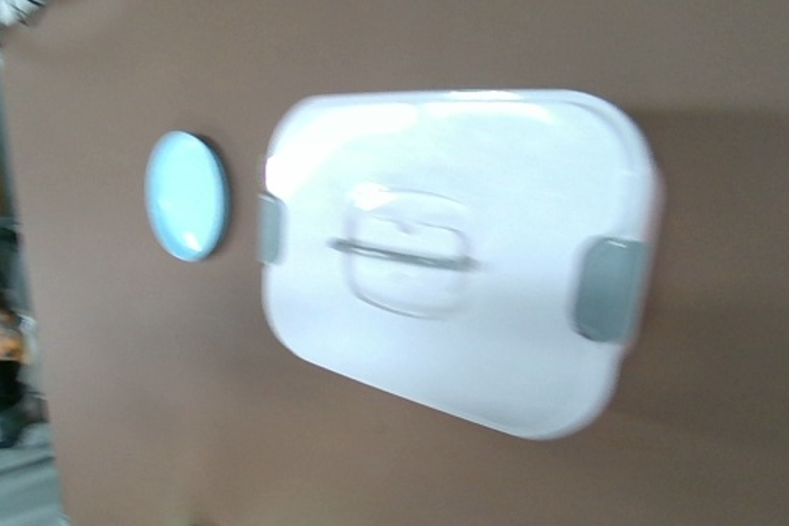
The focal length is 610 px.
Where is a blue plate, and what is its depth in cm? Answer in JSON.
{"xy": [186, 178], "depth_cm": 89.7}
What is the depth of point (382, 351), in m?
0.513
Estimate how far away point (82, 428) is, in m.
1.352
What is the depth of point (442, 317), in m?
0.465
